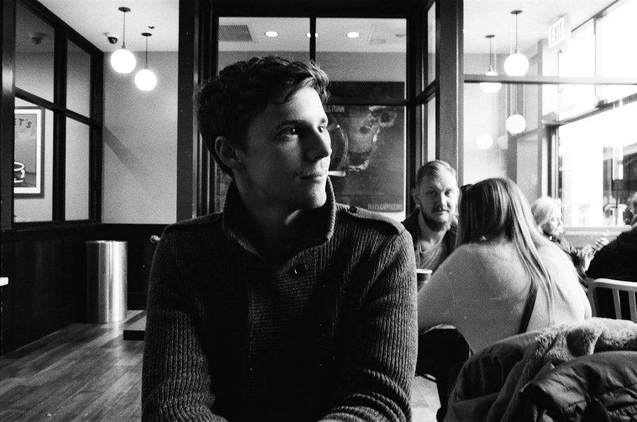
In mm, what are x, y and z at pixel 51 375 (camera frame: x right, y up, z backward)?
(-1897, -1170, -4008)

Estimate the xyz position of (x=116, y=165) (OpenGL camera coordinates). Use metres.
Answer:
(-2.55, 0.58, -7.11)

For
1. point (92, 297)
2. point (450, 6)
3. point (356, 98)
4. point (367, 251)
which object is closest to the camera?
point (367, 251)

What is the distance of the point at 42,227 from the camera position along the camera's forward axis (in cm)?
546

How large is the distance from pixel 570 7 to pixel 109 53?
17.5 feet

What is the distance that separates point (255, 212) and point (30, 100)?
16.6 feet

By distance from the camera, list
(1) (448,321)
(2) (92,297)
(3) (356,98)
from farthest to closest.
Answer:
(2) (92,297), (3) (356,98), (1) (448,321)

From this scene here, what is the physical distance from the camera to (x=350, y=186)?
5.44m

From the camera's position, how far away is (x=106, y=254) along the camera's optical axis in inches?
247

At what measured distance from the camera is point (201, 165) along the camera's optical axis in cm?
503

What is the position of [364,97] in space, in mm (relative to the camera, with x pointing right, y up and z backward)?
(423, 1052, -5227)

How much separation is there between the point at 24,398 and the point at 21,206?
2530 mm

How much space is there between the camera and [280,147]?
3.33 feet

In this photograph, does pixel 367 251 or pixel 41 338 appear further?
pixel 41 338

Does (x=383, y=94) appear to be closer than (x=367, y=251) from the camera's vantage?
No

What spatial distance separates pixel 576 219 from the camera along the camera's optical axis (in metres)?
5.24

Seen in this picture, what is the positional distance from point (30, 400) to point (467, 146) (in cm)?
368

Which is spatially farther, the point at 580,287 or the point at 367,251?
the point at 580,287

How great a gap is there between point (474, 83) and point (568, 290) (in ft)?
10.7

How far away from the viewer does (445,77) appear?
4469 millimetres

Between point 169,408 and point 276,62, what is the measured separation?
637mm

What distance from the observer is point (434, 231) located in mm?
2887

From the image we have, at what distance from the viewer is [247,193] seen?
1.13 m
